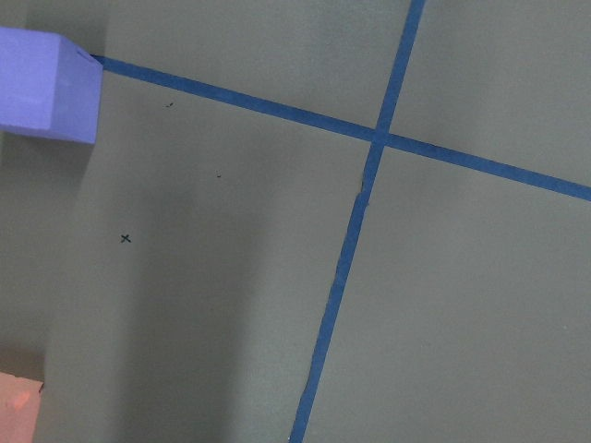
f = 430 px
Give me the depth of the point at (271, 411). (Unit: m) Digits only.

0.330

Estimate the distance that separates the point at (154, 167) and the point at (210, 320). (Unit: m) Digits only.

0.124

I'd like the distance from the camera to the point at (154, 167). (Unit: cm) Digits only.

32.3

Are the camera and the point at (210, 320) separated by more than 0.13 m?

Yes.

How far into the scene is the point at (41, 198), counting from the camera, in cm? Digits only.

32.3

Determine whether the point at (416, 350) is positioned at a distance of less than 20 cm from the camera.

No.

